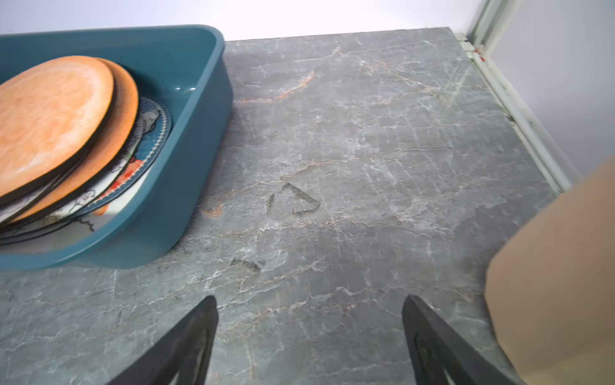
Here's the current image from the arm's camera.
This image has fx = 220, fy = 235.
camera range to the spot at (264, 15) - 0.337m.
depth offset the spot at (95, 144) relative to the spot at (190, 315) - 0.123m.
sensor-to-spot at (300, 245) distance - 0.178m.
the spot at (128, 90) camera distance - 0.241m.
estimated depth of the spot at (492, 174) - 0.198m.
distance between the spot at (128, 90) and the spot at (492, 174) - 0.384m.
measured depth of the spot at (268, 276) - 0.168m.
